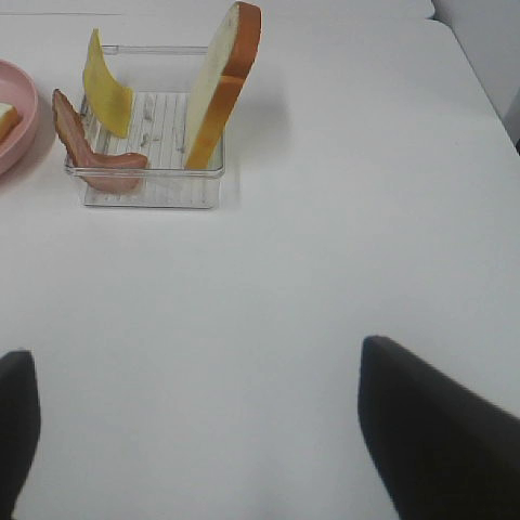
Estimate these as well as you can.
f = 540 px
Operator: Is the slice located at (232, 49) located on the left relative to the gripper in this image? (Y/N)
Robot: N
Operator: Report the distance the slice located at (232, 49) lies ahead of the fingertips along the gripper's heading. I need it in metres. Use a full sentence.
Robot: The along-axis distance from the fingertips to the slice located at (232, 49) works out to 0.343 m.
